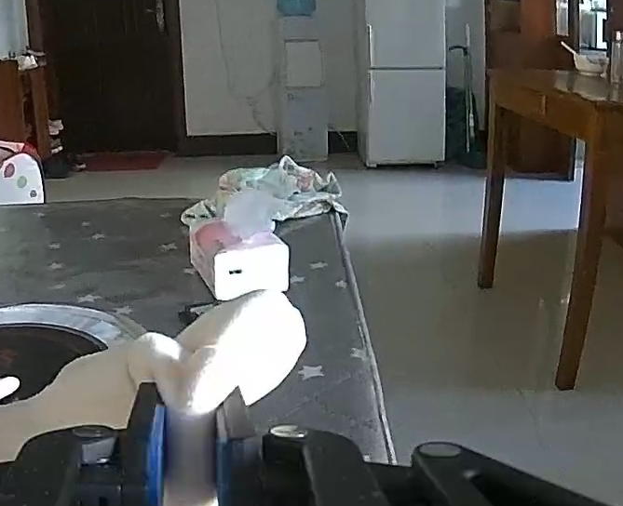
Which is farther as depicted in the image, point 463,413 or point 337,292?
point 463,413

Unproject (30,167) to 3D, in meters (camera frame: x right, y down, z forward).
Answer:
(-1.205, -0.370, 2.794)

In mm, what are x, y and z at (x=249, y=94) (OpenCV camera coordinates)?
(-374, -987, 4221)

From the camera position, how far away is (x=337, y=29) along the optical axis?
13.561 ft

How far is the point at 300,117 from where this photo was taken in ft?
13.663

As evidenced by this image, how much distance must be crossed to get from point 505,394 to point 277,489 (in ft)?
5.931

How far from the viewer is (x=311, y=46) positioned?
13.413 feet

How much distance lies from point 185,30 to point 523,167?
2.220 metres

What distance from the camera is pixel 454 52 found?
414.8 cm

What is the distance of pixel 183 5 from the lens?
13.284ft

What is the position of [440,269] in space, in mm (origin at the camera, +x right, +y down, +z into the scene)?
(507, 64, 2672)

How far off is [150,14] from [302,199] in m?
3.485

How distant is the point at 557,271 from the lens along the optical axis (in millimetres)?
2627

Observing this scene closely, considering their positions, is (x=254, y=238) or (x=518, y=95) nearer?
(x=254, y=238)

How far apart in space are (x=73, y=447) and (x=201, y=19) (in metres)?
4.307

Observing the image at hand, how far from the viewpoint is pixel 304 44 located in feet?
13.396

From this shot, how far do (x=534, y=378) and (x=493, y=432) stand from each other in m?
0.325

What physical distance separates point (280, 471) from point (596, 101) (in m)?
1.713

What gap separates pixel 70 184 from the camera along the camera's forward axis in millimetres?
3541

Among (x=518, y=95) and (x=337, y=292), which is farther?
(x=518, y=95)

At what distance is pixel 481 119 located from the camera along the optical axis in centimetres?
426.2
